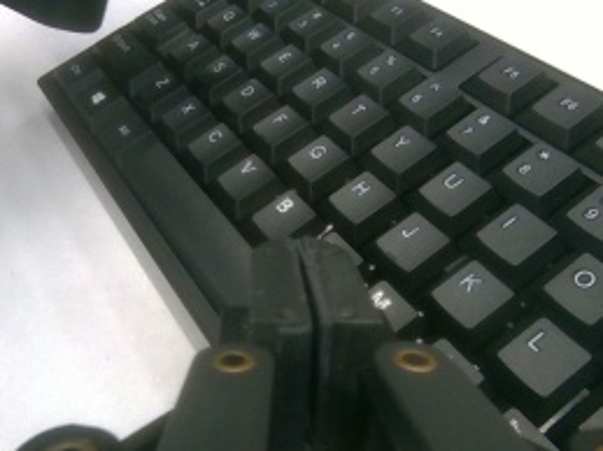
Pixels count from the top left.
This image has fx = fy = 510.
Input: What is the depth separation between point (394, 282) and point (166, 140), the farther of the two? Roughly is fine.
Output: 42 millimetres
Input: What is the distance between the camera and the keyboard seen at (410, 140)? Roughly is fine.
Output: 147 millimetres
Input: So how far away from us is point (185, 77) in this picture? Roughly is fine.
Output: 183 millimetres
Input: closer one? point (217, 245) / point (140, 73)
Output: point (217, 245)
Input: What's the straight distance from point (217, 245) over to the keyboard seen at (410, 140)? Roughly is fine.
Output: 62 millimetres
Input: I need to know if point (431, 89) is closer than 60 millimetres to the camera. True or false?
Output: false
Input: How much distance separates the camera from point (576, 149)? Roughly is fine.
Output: 141 millimetres
